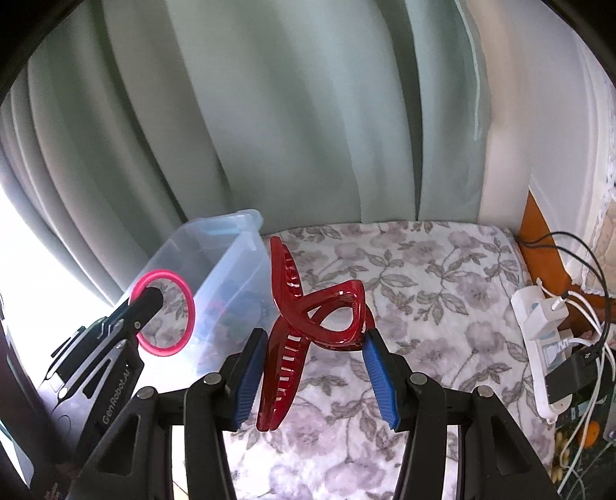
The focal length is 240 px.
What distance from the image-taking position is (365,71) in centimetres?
22.8

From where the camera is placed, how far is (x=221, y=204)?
49.6 centimetres

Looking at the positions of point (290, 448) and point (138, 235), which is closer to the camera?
point (290, 448)

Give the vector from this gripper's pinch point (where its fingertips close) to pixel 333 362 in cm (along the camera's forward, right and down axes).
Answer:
(17.0, 2.5, 9.1)

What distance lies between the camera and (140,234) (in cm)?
39.1

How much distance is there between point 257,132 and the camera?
345 millimetres

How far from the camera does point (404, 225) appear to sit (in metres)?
0.433

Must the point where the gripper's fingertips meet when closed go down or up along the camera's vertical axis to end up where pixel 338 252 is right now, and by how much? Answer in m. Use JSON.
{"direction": "up", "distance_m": 0.064}

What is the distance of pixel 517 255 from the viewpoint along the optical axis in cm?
30.5

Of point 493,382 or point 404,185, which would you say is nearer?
point 493,382

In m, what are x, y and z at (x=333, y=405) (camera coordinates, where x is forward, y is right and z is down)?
(0.255, 0.024, 0.170)

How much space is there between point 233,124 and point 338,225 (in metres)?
0.291

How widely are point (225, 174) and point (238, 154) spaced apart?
2.65 inches

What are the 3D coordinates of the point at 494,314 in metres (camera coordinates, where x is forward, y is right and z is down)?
(0.261, 0.258, 0.068)

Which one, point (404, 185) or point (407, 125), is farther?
point (404, 185)

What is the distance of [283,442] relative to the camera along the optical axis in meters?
0.233

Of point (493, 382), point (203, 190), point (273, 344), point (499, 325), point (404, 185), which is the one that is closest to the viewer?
point (273, 344)

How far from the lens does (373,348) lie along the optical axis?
0.322ft

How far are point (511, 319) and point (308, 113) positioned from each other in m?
0.436

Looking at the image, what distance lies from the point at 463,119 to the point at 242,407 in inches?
15.83

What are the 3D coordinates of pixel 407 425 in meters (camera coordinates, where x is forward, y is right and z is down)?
(0.062, 0.031, 0.053)

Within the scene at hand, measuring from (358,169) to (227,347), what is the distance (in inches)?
13.29

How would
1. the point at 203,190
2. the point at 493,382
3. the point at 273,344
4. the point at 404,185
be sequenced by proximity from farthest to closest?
the point at 203,190
the point at 404,185
the point at 493,382
the point at 273,344

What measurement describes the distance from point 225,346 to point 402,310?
0.251 meters

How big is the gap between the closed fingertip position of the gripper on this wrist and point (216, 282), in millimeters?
174

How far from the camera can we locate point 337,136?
329 millimetres

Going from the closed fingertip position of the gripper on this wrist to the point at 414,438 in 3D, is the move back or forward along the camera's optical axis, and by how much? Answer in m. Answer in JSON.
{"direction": "back", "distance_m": 0.080}
